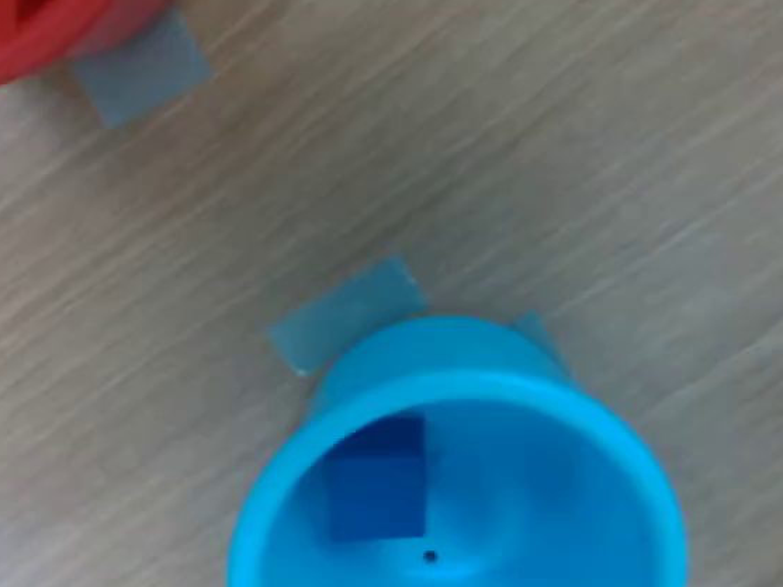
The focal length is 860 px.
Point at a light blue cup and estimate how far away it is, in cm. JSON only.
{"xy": [554, 535], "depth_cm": 24.9}
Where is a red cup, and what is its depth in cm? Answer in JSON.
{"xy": [33, 30], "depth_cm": 14.9}
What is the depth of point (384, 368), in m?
0.191
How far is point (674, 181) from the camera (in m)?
0.238
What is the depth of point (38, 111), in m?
0.224
